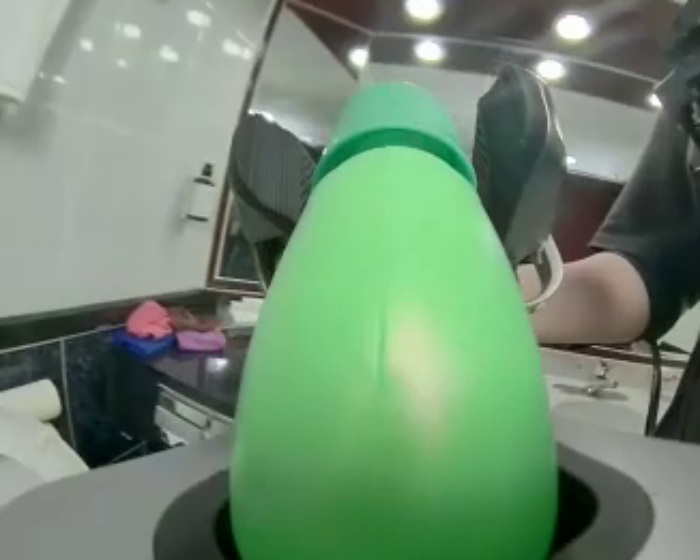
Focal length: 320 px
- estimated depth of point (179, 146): 802 mm.
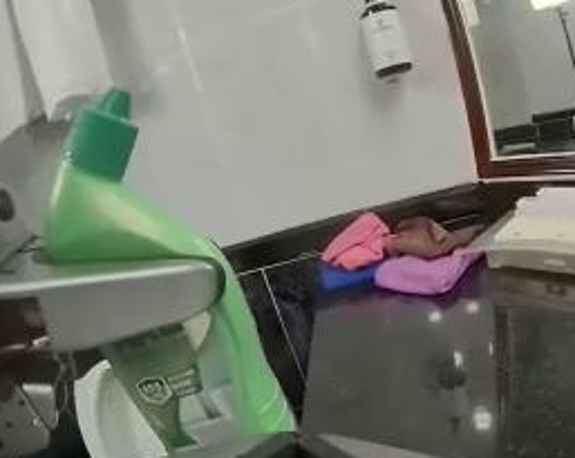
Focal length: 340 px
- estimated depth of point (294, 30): 580 mm.
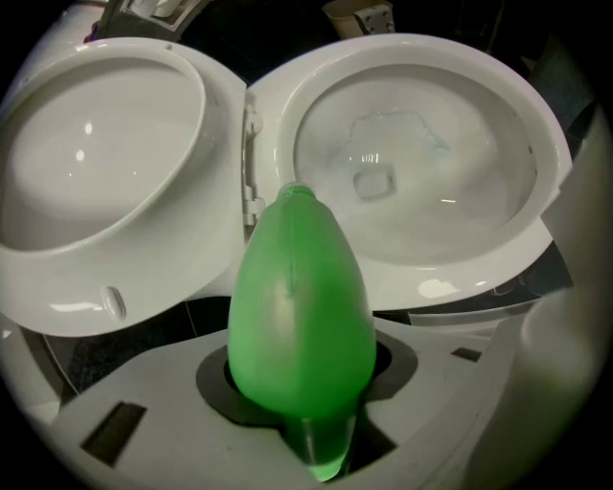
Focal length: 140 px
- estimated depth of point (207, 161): 115 mm.
